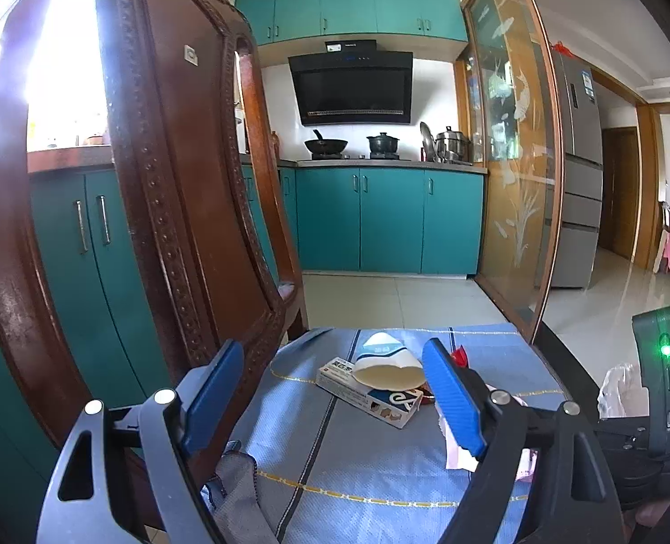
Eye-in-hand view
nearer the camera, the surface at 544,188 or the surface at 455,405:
The surface at 455,405.
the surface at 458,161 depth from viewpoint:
1.72 meters.
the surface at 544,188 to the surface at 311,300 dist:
1.34 meters.
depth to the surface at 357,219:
1.74 meters.
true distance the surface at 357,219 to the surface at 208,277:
1.58 meters.
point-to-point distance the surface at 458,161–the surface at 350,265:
1.09 meters.
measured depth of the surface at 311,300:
1.54 meters.
